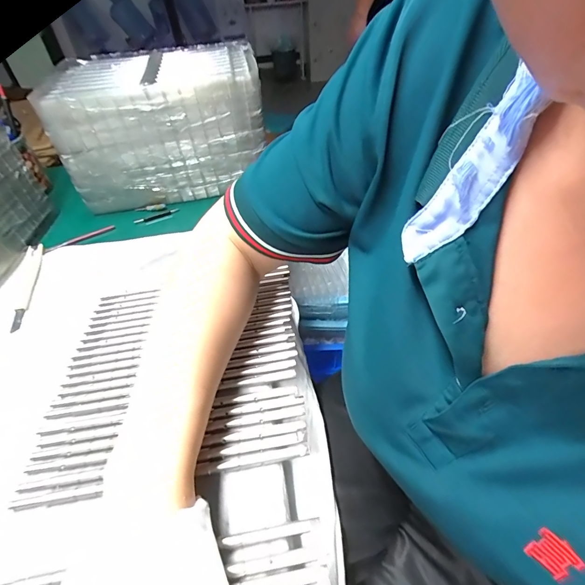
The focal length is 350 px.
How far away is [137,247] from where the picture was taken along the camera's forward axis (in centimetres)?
44.7

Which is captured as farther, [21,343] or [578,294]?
[21,343]

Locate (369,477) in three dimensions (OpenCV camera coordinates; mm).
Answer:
(66, 159, 303)

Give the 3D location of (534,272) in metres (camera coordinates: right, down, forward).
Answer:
(0.111, -0.009, 0.162)

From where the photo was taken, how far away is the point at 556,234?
0.501 feet

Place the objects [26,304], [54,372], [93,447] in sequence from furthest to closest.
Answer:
[26,304] > [54,372] > [93,447]

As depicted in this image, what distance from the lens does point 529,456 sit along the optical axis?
0.165 m

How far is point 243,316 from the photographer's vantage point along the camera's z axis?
0.289 meters

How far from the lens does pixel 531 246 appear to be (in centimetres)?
16.1

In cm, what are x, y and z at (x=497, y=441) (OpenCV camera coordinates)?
(10.3, 7.5, 17.7)

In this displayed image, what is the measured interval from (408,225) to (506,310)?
0.210ft

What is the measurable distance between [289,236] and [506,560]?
226mm

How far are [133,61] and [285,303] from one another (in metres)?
0.441

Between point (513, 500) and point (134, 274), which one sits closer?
point (513, 500)

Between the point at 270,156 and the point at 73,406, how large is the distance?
0.264 m

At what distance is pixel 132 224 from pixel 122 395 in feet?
0.932

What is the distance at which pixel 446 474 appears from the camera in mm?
196

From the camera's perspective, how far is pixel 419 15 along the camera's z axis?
18.6cm

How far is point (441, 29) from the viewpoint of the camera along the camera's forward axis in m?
0.181

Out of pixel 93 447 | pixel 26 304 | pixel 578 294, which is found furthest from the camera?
pixel 26 304

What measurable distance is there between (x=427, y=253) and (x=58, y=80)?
0.519 metres

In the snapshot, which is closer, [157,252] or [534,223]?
[534,223]

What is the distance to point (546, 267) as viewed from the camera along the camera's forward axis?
158 mm
